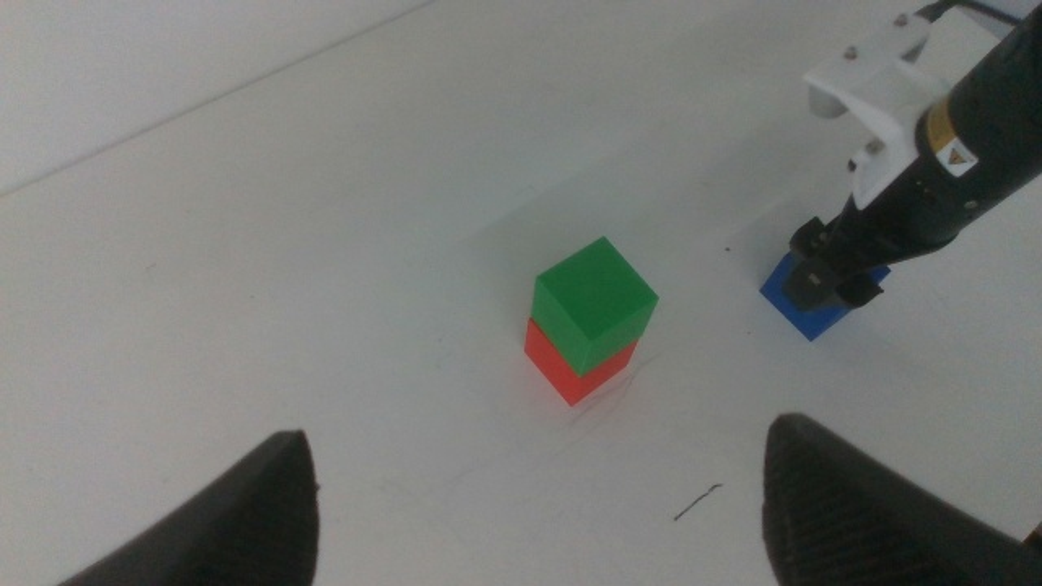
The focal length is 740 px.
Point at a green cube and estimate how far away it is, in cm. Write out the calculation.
Location: (595, 301)
Opposite edges: (549, 337), (634, 271)
Apparent size = sqrt((634 - 549)^2 + (337 - 271)^2) = 108 px
Physical size ≈ 6.1 cm
Depth = focal length * physical size / apparent size = 740 * 6.1 / 108 = 41.8 cm
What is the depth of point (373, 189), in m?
0.589
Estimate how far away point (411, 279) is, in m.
0.543
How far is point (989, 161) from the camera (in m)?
0.317
